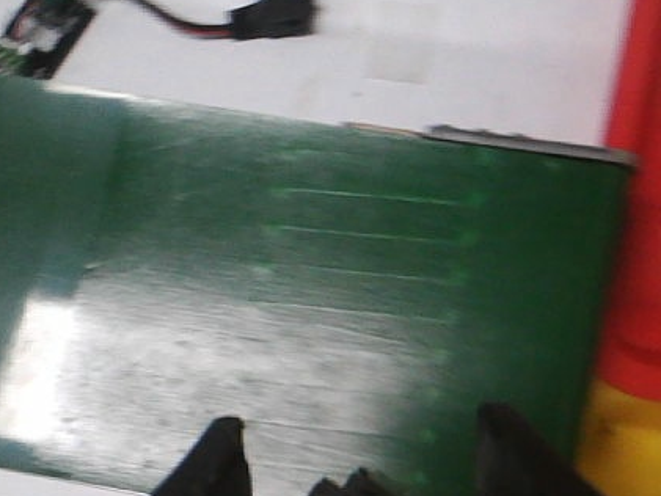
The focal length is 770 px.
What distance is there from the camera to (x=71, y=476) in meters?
0.28

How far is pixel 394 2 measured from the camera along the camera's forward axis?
380 mm

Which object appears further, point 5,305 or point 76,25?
point 76,25

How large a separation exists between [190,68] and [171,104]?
0.09m

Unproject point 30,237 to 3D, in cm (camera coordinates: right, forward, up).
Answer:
(-11.4, 30.1, 0.4)

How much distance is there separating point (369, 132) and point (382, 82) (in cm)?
8.8

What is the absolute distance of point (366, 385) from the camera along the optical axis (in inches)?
10.86

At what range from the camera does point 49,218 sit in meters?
0.30

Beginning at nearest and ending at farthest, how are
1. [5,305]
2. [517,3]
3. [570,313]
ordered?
[570,313] < [5,305] < [517,3]

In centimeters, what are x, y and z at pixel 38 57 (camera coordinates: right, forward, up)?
(-14.2, 38.5, 9.3)

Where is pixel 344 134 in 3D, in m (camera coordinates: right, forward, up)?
(0.005, 0.293, 0.043)

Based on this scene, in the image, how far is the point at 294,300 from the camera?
285 millimetres

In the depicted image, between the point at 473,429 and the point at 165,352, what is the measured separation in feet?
0.38

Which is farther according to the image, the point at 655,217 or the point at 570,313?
the point at 655,217

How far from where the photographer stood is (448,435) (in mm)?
269

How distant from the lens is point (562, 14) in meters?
0.37

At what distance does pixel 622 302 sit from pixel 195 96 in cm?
22.1

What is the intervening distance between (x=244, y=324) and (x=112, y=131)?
0.09 metres

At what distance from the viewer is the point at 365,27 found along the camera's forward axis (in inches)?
14.91

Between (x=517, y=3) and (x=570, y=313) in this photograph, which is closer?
(x=570, y=313)

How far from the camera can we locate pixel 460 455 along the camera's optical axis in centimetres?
26.7

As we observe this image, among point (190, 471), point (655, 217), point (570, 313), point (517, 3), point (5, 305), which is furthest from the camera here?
point (517, 3)

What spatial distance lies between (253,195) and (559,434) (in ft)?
0.46
